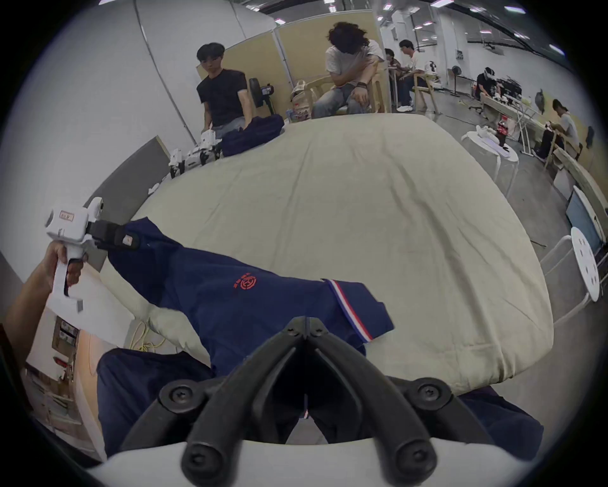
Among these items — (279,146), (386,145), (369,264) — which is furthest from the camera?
(279,146)

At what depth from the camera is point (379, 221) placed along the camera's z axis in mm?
333

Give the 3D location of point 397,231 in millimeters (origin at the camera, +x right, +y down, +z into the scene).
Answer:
(175, -23, 308)

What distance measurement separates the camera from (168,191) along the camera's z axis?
919mm

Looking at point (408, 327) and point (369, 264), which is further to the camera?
point (369, 264)

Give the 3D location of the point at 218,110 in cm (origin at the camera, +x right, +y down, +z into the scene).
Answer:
(-68.1, -106.2, 107.2)

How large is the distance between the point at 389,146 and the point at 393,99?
278.9cm

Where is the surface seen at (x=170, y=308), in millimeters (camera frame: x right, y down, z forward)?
(-309, 151, 326)

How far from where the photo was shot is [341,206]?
381 millimetres

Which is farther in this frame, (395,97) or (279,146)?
(395,97)

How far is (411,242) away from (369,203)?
0.414ft

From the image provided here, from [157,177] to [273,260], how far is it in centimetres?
157.8

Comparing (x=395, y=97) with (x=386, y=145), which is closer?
(x=386, y=145)

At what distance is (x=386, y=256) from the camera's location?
0.286 metres

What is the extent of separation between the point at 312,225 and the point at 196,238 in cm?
34.1

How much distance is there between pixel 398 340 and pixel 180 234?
0.640 meters

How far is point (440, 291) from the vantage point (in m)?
0.223

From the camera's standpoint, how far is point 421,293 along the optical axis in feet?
0.764

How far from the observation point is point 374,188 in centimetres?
39.2

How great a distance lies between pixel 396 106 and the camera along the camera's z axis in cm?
211.4

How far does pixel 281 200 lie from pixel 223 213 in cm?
18.9

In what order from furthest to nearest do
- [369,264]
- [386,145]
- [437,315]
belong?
[386,145] > [369,264] > [437,315]

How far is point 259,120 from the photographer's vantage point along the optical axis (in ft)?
2.770
